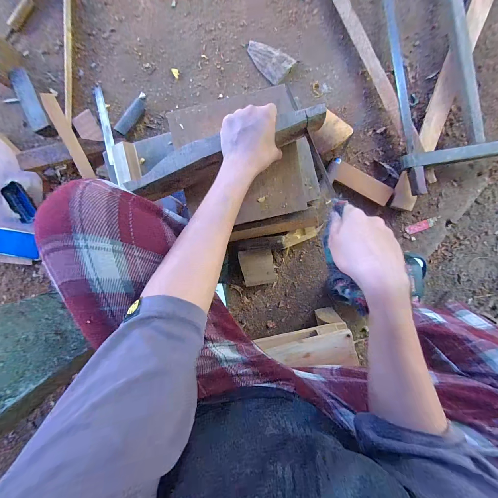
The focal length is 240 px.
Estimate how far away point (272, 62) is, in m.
0.625
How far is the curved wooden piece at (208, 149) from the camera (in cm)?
37.8
